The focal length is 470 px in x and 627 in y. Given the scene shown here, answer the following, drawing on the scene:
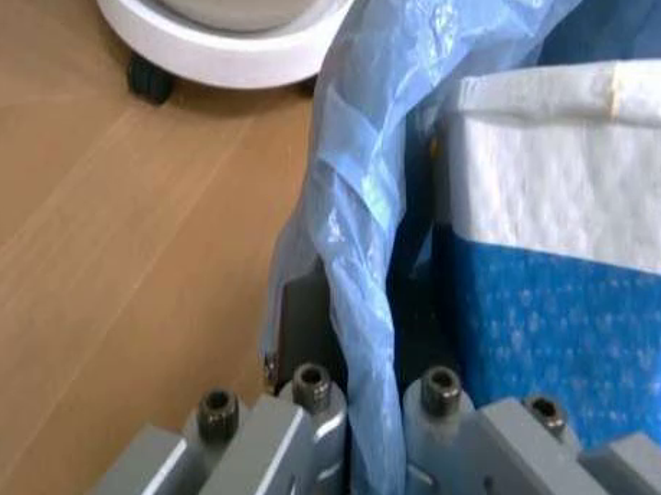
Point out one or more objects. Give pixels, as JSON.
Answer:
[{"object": "blue-white can", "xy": [595, 265]}, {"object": "light-blue bag liner", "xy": [390, 193]}]

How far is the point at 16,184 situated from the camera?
54.8 cm

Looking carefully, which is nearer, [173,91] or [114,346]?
[114,346]

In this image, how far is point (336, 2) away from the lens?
62.4 centimetres

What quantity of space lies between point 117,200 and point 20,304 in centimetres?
13.8

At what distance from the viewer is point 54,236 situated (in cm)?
52.5

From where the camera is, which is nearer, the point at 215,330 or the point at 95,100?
the point at 215,330

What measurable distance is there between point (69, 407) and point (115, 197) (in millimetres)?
203

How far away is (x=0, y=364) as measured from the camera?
1.483 feet

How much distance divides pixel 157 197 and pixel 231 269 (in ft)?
0.396

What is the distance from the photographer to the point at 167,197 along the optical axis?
1.892 ft

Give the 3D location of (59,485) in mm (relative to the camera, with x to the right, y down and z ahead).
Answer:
(-250, 165, 414)

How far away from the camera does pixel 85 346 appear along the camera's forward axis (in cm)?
47.5

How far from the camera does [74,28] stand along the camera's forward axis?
0.684 m

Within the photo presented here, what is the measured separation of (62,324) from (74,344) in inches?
0.92

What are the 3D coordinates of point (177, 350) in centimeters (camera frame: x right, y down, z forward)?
(-16.3, 8.2, 49.1)

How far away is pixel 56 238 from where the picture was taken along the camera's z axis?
52.5cm

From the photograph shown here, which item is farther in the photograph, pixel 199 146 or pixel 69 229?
pixel 199 146
